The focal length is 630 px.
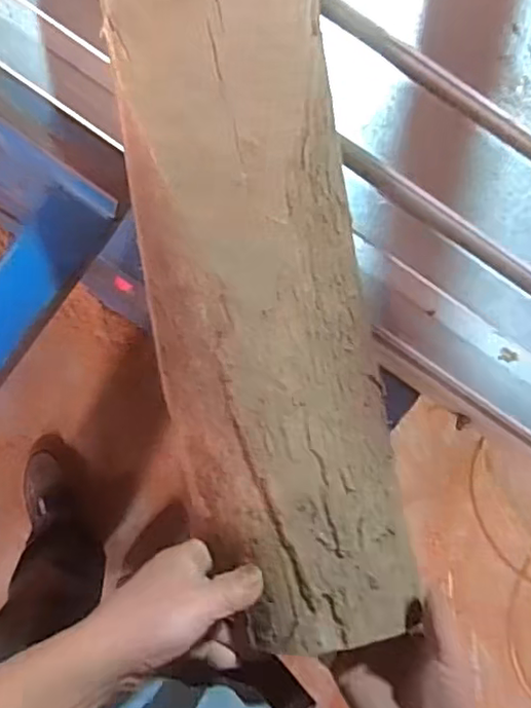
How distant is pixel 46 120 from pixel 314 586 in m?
0.412

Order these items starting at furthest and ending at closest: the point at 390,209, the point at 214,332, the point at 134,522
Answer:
the point at 134,522
the point at 390,209
the point at 214,332

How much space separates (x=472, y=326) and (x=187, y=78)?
30.9cm

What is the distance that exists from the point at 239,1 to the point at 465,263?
28.1 cm

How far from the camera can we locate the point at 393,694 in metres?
0.500

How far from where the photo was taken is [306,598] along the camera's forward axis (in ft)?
1.501

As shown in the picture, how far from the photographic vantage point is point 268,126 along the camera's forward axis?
46.5cm

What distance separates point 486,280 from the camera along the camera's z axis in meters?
0.564

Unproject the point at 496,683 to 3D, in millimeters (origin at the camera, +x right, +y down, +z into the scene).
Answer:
(466, 688, 1463)

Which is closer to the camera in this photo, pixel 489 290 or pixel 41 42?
pixel 41 42

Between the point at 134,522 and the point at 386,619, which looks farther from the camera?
the point at 134,522

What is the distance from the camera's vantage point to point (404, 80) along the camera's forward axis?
58.1 cm

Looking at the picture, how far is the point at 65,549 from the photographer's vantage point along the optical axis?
121.8 centimetres

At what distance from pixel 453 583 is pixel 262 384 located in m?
1.166

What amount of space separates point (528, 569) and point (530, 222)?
113.5cm

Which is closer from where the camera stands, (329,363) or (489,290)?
(329,363)

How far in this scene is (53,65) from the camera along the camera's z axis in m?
0.493

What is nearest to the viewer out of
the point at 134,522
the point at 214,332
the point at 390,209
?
the point at 214,332

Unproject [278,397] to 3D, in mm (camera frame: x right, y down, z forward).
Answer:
(5, 29, 451)

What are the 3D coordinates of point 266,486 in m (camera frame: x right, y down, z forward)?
(-0.004, 0.091, 0.451)

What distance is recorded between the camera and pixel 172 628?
0.406 meters

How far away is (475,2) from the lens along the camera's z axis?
581mm

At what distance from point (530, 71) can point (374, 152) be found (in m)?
0.169
